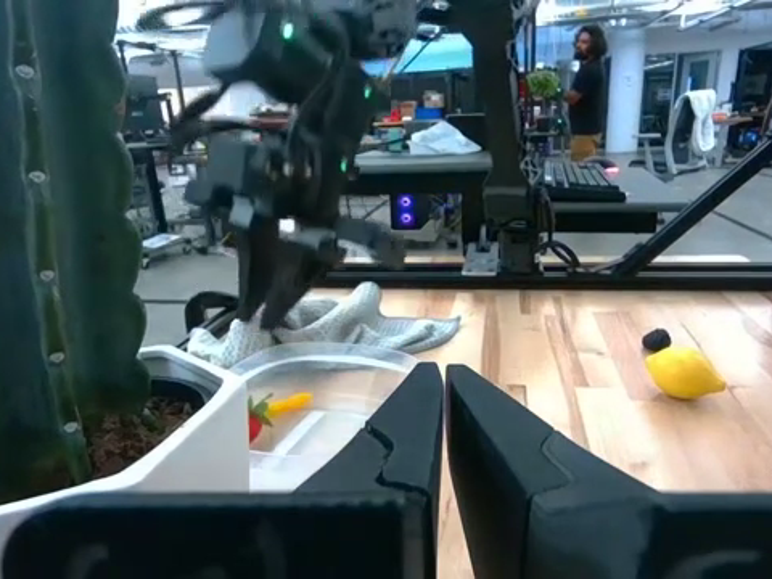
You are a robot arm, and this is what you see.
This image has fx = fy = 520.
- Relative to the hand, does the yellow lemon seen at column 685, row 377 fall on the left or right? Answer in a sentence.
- Compared with the jaws, the yellow lemon seen at column 685, row 377 is off to the right.
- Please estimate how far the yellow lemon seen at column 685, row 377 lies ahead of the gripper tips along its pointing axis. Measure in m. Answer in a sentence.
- The axial distance from the jaws to the yellow lemon seen at column 685, row 377 is 0.319 m.
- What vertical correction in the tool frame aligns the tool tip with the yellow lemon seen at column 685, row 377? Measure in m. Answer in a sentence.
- The TCP, moving up or down in the end effector's frame to center on the yellow lemon seen at column 685, row 377, needs to go 0.174 m down.
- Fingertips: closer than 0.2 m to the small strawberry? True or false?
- false
